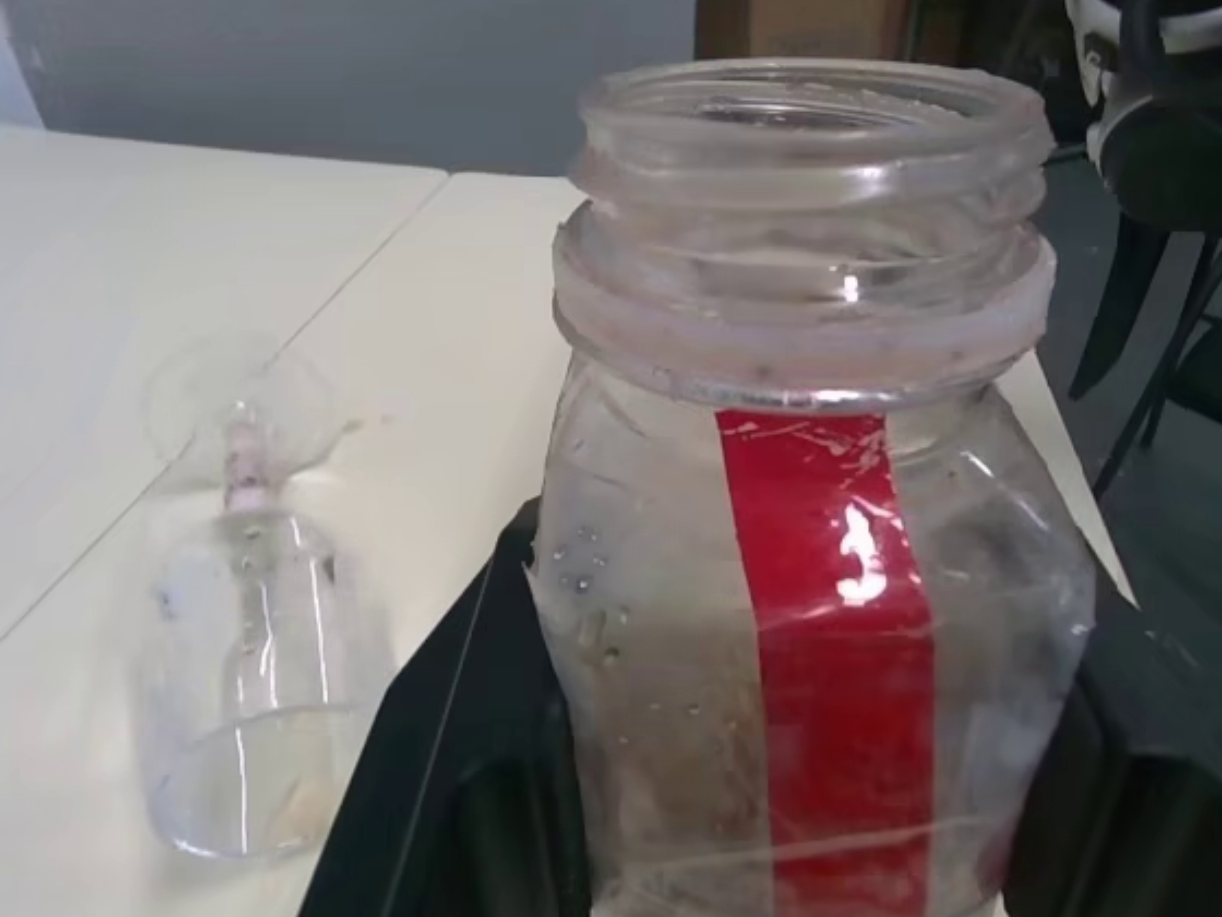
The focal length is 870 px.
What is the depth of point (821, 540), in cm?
6.0
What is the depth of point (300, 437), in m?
0.35
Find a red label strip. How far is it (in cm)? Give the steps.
Pixel: (841, 605)
Edges: (763, 678), (932, 658)
Size in the image = sqrt((932 - 763)^2 + (678 - 658)^2) = 170 px
Real size ≈ 1.1 cm
Distance = focal length * real size / size in the image = 870 * 1.1 / 170 = 5.6 cm
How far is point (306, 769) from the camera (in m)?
0.24
